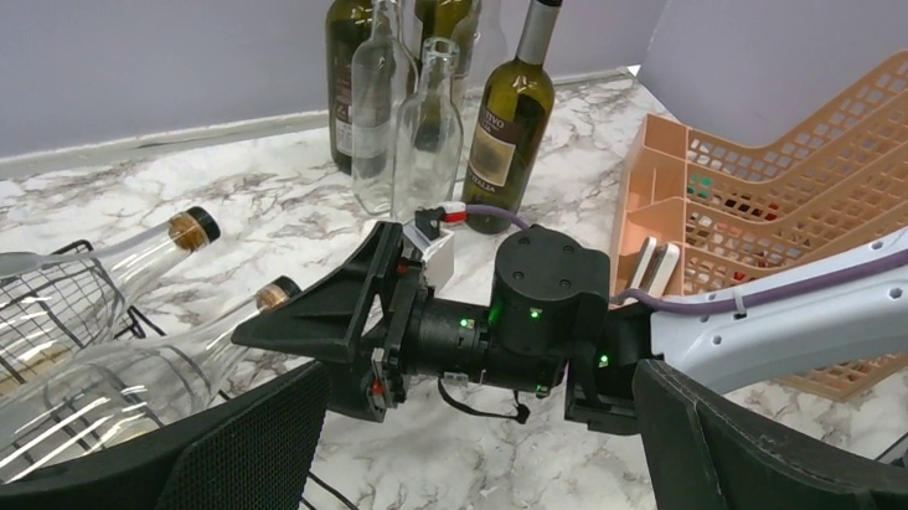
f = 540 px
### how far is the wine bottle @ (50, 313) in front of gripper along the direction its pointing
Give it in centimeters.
15.7 cm.

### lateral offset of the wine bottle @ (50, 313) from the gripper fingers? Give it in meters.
0.313 m to the left.

